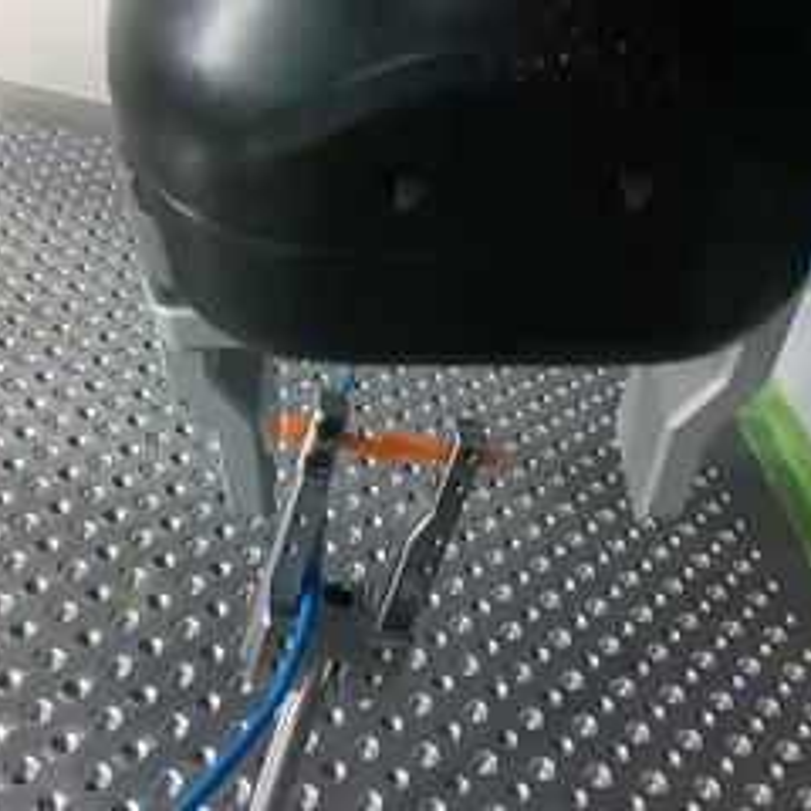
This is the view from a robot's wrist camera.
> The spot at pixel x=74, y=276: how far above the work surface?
0mm
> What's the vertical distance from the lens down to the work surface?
261mm
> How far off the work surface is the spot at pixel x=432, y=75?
242mm
